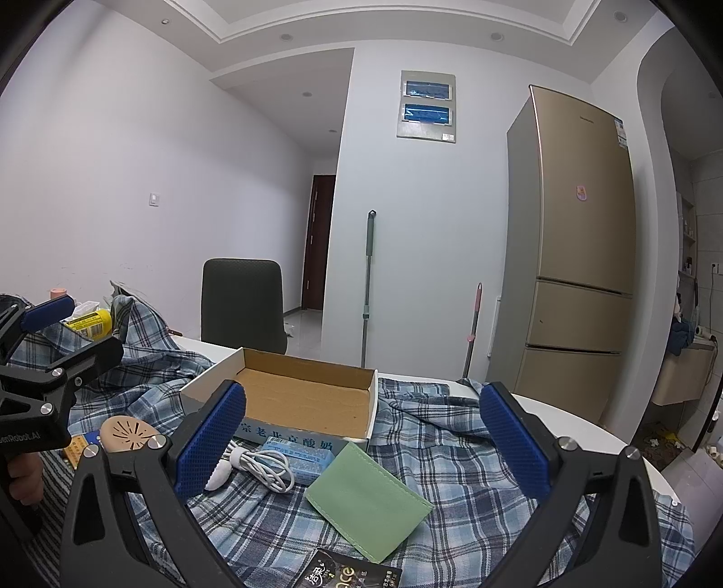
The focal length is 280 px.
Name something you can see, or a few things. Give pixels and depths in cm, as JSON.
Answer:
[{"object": "blue tissue pack", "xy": [300, 454], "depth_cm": 24.8}, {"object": "green cloth square", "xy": [368, 501], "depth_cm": 18.3}]

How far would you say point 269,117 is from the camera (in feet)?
8.248

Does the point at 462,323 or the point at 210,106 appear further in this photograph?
the point at 210,106

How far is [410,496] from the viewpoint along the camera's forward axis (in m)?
0.175

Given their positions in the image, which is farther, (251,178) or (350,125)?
(251,178)

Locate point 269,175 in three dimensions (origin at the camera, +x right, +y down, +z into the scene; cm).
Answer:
(-107.4, -149.8, 292.4)

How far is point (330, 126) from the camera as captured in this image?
2.839 m

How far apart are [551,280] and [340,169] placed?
120.8 cm

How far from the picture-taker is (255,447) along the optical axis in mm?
277

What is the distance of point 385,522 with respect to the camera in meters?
0.165

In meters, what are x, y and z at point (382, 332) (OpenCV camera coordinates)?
(0.119, 0.168, 1.514)

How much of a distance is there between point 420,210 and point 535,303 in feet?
2.567

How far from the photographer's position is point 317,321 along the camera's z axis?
3.966 m

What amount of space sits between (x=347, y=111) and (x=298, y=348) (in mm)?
2286

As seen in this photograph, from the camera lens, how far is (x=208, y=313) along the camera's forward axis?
1104 millimetres

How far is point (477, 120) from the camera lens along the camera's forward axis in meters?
1.236

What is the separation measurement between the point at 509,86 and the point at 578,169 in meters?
0.913

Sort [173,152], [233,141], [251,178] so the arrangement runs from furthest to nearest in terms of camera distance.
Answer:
[251,178] > [233,141] > [173,152]
